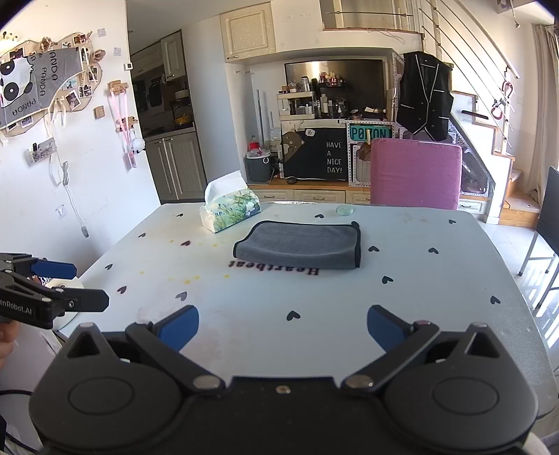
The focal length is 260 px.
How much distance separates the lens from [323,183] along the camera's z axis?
2.358 meters

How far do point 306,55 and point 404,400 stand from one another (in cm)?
254.8

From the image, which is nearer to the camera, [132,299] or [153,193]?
[132,299]

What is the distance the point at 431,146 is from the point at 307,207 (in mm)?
1457

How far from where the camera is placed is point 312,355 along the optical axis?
1.287ft

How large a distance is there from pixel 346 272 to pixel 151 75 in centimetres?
329.5

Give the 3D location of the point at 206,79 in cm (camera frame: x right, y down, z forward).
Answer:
(-72.8, -151.3, 198.9)

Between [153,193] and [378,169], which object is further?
[378,169]

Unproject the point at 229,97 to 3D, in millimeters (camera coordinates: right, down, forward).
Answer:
(-505, -1318, 2052)

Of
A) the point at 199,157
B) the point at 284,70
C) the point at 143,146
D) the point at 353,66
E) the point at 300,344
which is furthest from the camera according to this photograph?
the point at 199,157

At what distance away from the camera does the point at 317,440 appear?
0.132ft

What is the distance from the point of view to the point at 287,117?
7.066ft

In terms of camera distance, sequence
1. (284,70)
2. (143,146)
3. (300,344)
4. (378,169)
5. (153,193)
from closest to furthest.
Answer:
1. (300,344)
2. (143,146)
3. (153,193)
4. (378,169)
5. (284,70)

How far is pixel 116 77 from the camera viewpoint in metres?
0.971

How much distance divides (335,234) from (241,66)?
2333 mm

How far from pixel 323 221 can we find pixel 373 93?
81.04 inches

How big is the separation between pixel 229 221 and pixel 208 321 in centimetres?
36.6

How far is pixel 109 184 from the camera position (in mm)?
1110

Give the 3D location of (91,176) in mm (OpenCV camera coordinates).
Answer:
(-953, -326, 991)

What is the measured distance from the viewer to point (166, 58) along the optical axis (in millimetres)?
1936

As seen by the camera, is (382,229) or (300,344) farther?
(382,229)

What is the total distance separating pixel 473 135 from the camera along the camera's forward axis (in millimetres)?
1625

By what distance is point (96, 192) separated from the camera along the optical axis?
1.036 meters
